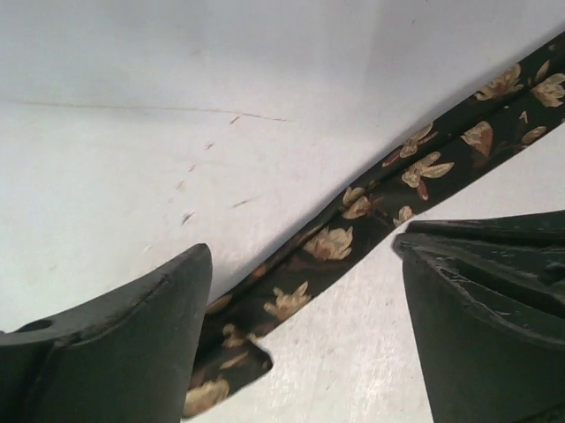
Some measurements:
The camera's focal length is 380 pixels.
Prompt: Estimate depth: the spot at pixel (438, 378).
Response: 0.107 m.

Prompt: How much distance separates the camera from the spot at pixel (531, 179)?
Response: 0.272 m.

Prompt: Tell me how far into the scene the spot at pixel (384, 77) sits, measured from the camera.
Response: 0.217 m.

Prompt: How far into the scene is the spot at pixel (173, 255), counting from the camera?
Response: 0.224 m.

Prompt: Find the difference in distance from the camera, the spot at pixel (511, 33) versus the spot at pixel (522, 293).
Response: 0.118 m.

Prompt: Report the depth value at the spot at pixel (86, 311).
Response: 0.089 m.

